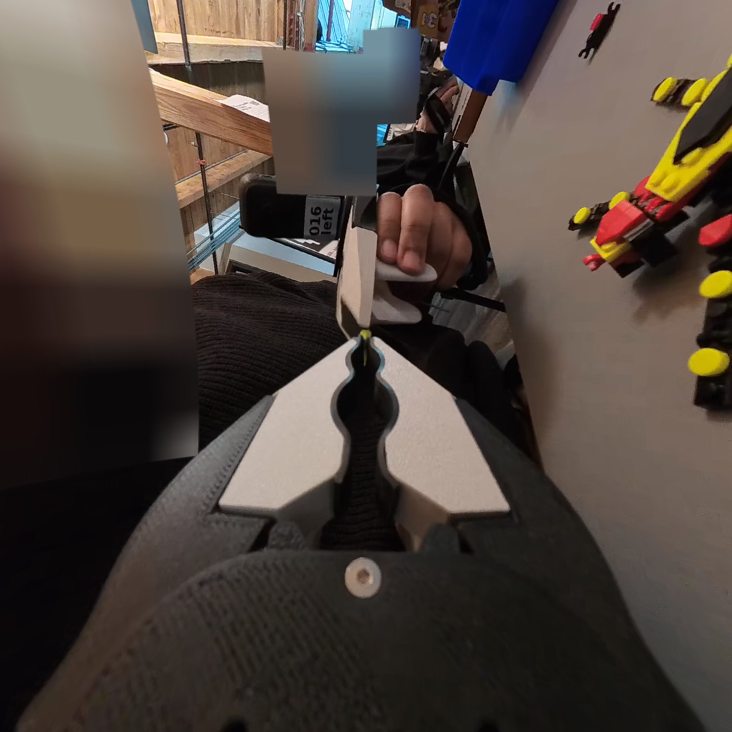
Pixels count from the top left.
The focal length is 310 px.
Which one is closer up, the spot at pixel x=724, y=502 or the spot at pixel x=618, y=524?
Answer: spot at pixel x=724, y=502
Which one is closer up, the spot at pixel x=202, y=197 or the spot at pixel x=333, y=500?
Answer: spot at pixel x=333, y=500
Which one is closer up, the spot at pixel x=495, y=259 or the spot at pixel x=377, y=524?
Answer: spot at pixel x=377, y=524
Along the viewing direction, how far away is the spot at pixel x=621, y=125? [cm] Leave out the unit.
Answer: 16.9
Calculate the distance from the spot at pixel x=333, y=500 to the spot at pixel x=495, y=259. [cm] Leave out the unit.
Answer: 29.4
